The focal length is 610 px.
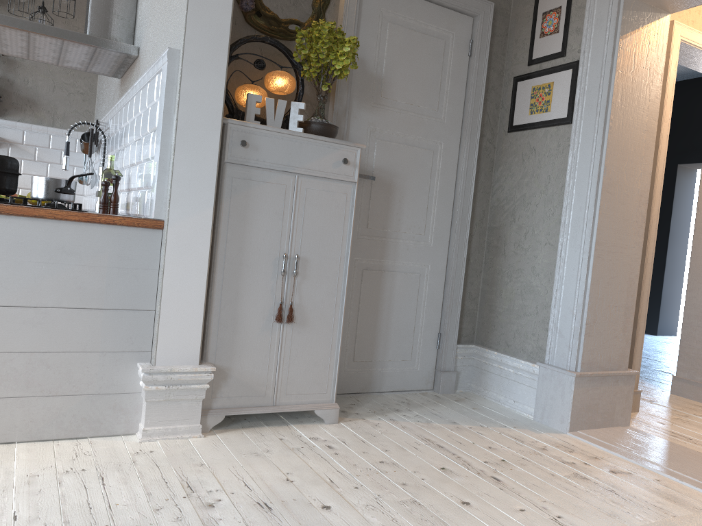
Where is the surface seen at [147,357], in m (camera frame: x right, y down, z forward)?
(-0.90, 0.37, 2.39)

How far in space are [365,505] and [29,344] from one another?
1.32 metres

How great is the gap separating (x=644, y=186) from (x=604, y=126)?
42cm

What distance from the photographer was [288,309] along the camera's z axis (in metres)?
2.65

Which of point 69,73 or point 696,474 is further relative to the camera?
point 69,73

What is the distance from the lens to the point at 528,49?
3.52m

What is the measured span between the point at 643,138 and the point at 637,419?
5.15 ft

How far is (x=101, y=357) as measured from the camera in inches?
90.8

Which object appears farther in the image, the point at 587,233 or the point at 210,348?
the point at 587,233

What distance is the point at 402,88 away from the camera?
3.31m

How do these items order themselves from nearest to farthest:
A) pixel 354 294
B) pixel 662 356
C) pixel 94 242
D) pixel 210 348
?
pixel 94 242
pixel 210 348
pixel 354 294
pixel 662 356

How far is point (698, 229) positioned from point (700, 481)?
2214 mm

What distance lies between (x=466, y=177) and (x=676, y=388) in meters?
2.19

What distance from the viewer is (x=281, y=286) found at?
264 cm

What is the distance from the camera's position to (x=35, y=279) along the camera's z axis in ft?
7.13

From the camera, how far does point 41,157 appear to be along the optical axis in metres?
5.05

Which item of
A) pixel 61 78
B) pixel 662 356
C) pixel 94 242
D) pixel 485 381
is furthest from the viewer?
pixel 662 356

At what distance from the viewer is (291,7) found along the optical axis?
297 centimetres

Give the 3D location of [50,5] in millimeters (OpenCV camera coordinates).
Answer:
(-2703, -2135, 5022)

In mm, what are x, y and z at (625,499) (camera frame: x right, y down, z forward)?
(923, 880, 2257)

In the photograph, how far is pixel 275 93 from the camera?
284 centimetres

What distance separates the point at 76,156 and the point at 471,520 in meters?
4.65

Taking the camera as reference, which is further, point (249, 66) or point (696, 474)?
point (249, 66)
